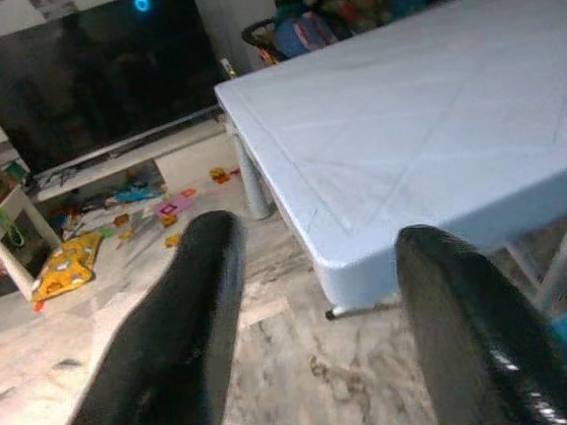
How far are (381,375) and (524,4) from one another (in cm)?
88.2

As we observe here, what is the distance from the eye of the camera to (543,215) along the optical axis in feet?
1.08

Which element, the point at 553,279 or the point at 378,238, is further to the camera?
the point at 553,279

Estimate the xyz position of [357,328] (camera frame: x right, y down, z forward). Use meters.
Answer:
(0.208, 0.327, 1.150)

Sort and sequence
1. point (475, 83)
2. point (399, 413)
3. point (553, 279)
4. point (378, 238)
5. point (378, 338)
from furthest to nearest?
point (378, 338) → point (399, 413) → point (553, 279) → point (475, 83) → point (378, 238)

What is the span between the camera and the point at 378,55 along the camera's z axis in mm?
796

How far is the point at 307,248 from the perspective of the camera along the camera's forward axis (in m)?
0.34

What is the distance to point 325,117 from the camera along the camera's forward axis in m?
0.57

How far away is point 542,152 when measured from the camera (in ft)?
1.12

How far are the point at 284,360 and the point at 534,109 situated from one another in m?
0.93

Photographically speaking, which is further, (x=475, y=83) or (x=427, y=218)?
(x=475, y=83)

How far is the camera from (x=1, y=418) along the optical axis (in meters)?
1.27

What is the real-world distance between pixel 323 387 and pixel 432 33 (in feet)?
2.81

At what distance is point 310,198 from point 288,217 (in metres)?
0.03

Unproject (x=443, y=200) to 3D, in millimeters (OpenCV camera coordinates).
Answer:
(129, -10, 328)

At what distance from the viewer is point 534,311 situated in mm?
63

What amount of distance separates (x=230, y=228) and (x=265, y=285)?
1345 mm

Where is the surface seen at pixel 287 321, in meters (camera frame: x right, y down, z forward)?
(0.012, 0.330, 1.246)

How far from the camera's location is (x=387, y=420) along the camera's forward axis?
0.92 metres

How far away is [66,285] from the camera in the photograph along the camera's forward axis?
67.53 inches

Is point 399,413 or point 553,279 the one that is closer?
point 553,279

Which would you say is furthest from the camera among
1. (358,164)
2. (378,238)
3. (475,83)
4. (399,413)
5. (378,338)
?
(378,338)

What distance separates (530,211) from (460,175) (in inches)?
2.44
